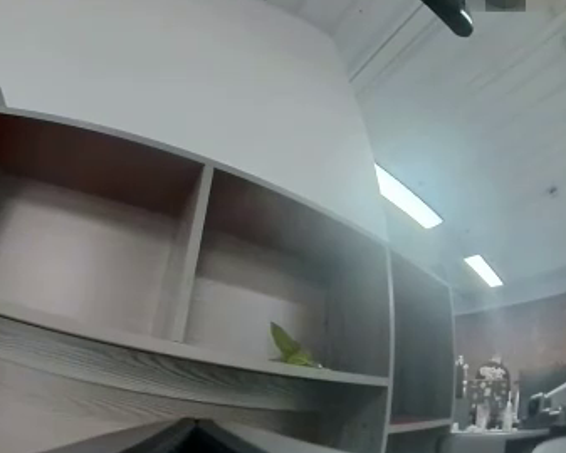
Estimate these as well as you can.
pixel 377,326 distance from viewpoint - 0.381 metres
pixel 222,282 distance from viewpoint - 0.377 metres
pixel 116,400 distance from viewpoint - 0.210 metres
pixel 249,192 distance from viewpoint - 0.334 metres
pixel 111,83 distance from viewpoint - 0.446 metres
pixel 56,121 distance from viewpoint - 0.206 metres
